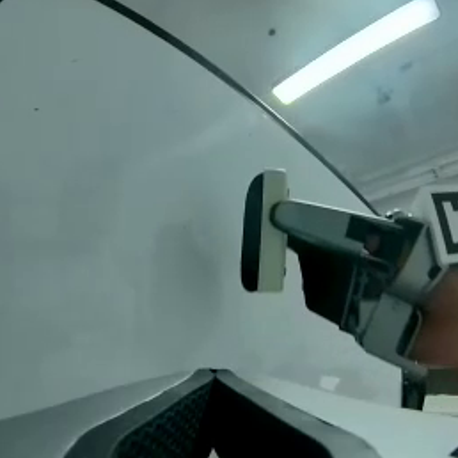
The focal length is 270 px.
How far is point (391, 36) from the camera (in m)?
1.166
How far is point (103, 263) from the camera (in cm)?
22.1
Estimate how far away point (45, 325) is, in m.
0.178
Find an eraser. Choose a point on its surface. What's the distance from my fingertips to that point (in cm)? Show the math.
Where the fingertips would meet: pixel (228, 360), depth ≈ 11.0 cm
Eraser: pixel (263, 233), depth ≈ 22.5 cm
Forward = object depth − fingertip depth = 22.5 − 11.0 = 11.5 cm
Right of the fingertips ≈ 3.8 cm
Down from the fingertips ≈ -5.6 cm
Total distance = √(forward² + right² + down²) = √(11.5² + 3.8² + (-5.6)²) = 13.3 cm
